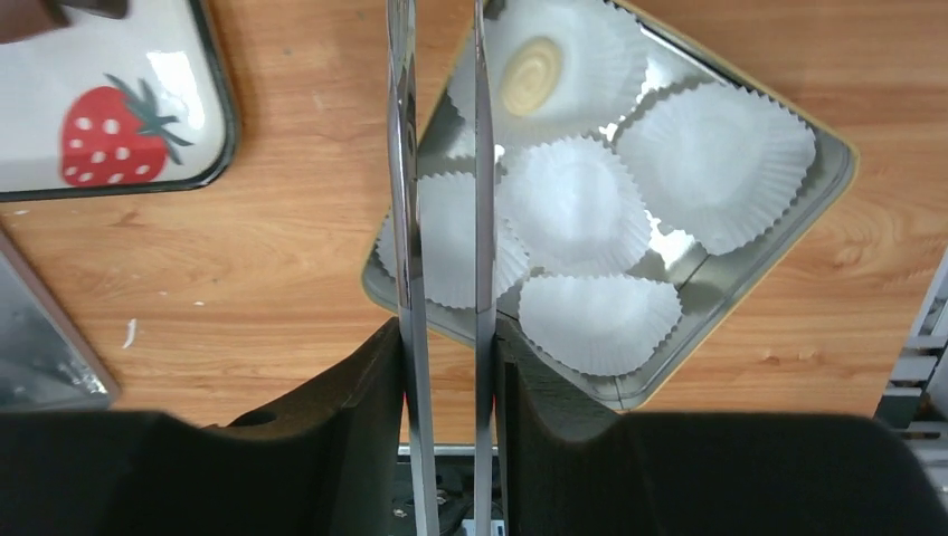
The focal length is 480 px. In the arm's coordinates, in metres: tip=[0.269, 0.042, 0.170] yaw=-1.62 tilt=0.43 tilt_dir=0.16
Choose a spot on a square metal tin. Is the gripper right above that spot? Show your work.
Square metal tin: at (625, 391)
Where the gripper would land: (480, 204)
Gap right in the picture: about 0.091 m
Gap up in the picture: about -0.115 m
Picture right, in the arm's axes = (cos(yaw), sin(yaw)) = (cos(-1.62), sin(-1.62)) = (-0.049, -0.999)
Picture up, in the arm's axes = (-sin(yaw), cos(yaw)) = (0.999, -0.049)
Move = gap right * picture right + gap up * picture up = 0.091 * (-0.049, -0.999) + (-0.115) * (0.999, -0.049) = (-0.119, -0.085) m
New position = tip + move = (0.269, 0.042) + (-0.119, -0.085) = (0.150, -0.043) m
Length of the move = sqrt((-0.119)^2 + (-0.085)^2) = 0.146 m
Lined up (within 0.02 m)? 0.146 >= 0.02, so no
